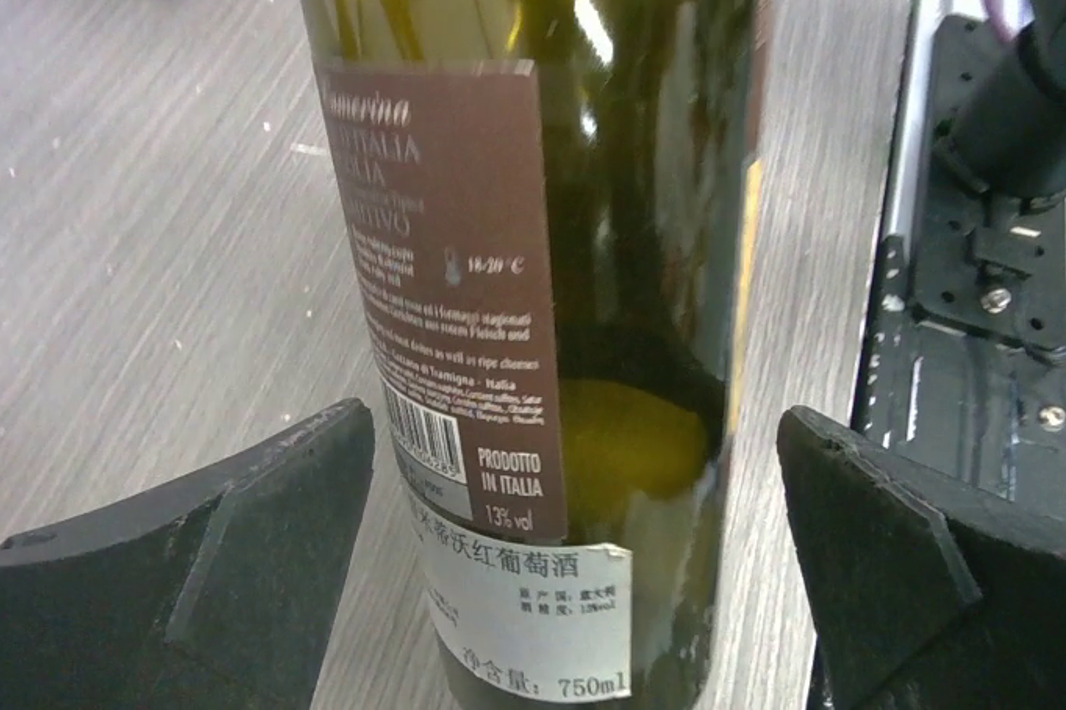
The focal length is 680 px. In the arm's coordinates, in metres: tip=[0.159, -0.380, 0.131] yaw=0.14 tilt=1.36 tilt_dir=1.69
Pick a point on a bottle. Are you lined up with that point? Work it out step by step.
Bottle: at (533, 80)
Spot straight below the gripper: (574, 420)
Gap right in the picture ≈ -0.009 m
Gap up in the picture ≈ 0.011 m
Picture right, in the arm's axes = (cos(yaw), sin(yaw)) = (cos(0.14), sin(0.14)) = (0.990, 0.140)
Picture up, in the arm's axes = (-sin(yaw), cos(yaw)) = (-0.140, 0.990)
Move = gap right · picture right + gap up · picture up = -0.009 · (0.990, 0.140) + 0.011 · (-0.140, 0.990) = (-0.010, 0.010) m
Target = tip + move = (0.159, -0.380) + (-0.010, 0.010) = (0.149, -0.370) m
Length of the move = √((-0.010)² + 0.010²) = 0.014 m
Lined up (within 0.02 m)? 0.014 < 0.02, so yes
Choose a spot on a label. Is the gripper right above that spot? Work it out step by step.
Label: at (432, 127)
Spot straight below the gripper: (574, 420)
Gap right in the picture ≈ -0.022 m
Gap up in the picture ≈ 0.009 m
Picture right, in the arm's axes = (cos(yaw), sin(yaw)) = (cos(0.14), sin(0.14)) = (0.990, 0.140)
Picture up, in the arm's axes = (-sin(yaw), cos(yaw)) = (-0.140, 0.990)
Move = gap right · picture right + gap up · picture up = -0.022 · (0.990, 0.140) + 0.009 · (-0.140, 0.990) = (-0.023, 0.006) m
Target = tip + move = (0.159, -0.380) + (-0.023, 0.006) = (0.136, -0.374) m
Length of the move = √((-0.023)² + 0.006²) = 0.024 m
Lined up (within 0.02 m)? 0.024 ≥ 0.02, so no
